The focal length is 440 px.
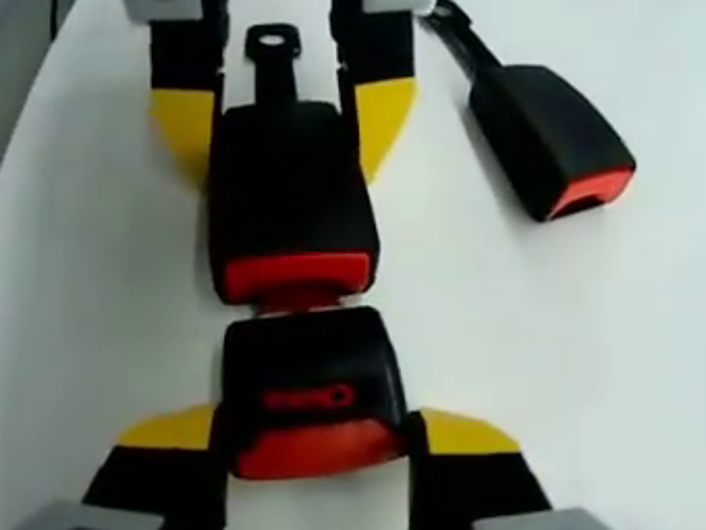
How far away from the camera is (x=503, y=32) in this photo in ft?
0.760

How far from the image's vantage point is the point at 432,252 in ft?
0.528

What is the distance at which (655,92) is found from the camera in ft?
0.757

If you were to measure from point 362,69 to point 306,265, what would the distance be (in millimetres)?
63

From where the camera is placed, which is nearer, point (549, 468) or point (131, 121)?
point (549, 468)

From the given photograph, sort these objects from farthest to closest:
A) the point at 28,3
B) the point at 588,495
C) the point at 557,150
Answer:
the point at 28,3
the point at 557,150
the point at 588,495

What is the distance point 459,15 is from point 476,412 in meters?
0.204

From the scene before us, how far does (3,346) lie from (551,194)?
8.48 inches

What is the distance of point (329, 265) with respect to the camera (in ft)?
0.418

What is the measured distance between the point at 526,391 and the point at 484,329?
2.7 centimetres

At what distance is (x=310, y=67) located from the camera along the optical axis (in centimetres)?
19.7

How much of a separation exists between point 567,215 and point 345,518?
0.146 m

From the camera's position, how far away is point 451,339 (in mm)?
148

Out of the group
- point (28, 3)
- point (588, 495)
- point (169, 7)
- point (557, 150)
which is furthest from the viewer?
point (28, 3)

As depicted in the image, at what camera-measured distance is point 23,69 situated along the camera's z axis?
19.8 cm

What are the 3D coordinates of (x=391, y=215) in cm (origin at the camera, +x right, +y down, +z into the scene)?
(1.5, -1.9, 16.6)

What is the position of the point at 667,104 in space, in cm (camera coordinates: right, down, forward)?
(21.8, -9.9, 22.8)

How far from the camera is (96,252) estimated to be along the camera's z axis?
0.145 meters

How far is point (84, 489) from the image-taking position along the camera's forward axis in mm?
110

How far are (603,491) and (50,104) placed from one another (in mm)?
298

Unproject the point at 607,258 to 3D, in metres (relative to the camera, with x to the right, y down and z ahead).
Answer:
(0.111, 0.000, 0.169)

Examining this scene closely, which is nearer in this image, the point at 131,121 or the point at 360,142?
the point at 360,142
